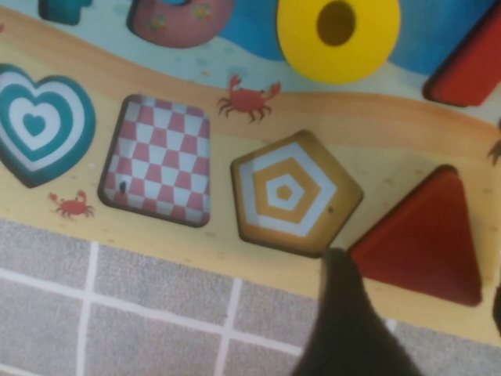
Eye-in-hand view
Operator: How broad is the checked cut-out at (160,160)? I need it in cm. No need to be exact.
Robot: 3 cm
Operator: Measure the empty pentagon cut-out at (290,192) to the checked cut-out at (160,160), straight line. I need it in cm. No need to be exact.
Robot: 4 cm
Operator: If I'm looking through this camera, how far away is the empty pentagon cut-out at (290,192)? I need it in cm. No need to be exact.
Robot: 13 cm
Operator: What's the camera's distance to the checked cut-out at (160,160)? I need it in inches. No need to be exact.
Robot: 6 in
